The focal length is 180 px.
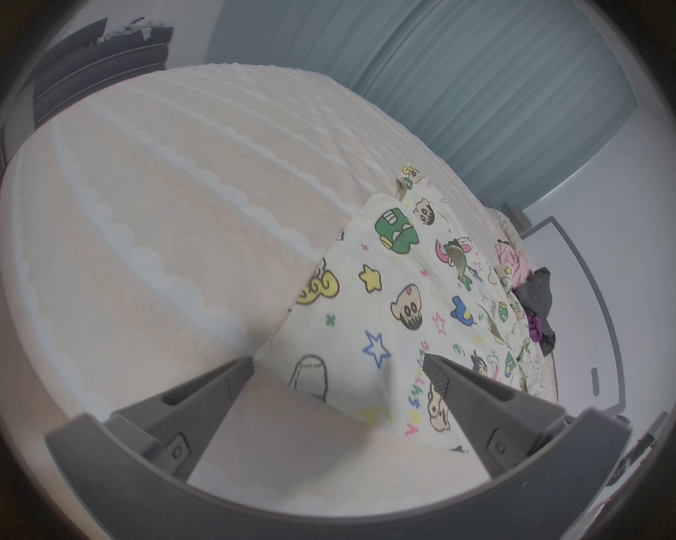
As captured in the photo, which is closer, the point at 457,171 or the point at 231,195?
the point at 231,195

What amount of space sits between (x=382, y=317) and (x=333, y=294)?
1.60 inches

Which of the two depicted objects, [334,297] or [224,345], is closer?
[224,345]

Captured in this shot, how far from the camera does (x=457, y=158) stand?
3.690ft

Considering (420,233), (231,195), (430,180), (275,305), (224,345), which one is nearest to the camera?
(224,345)

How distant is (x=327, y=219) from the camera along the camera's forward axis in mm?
158

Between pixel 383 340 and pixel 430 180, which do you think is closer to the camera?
pixel 383 340

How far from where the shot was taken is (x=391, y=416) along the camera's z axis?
0.09 meters

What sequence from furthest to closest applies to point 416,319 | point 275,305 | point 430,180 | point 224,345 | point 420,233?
point 430,180, point 420,233, point 416,319, point 275,305, point 224,345

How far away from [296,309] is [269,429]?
0.209 feet

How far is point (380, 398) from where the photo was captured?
94 mm

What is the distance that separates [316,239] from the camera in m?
0.14

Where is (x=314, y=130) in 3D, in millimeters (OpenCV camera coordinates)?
(-35, -215, 239)

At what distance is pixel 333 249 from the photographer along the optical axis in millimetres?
136

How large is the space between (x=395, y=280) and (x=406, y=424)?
0.11 meters

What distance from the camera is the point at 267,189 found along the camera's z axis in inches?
5.49

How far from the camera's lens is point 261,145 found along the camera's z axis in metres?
0.17

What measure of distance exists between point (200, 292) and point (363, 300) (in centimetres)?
10.0

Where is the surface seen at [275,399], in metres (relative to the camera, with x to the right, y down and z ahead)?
(-0.029, 0.062, 0.073)

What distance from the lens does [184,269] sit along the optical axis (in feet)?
0.26

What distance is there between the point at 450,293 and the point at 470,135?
1.54m

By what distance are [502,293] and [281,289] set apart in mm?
480

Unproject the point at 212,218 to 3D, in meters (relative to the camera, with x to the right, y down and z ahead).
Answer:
(-0.081, -0.033, 0.102)
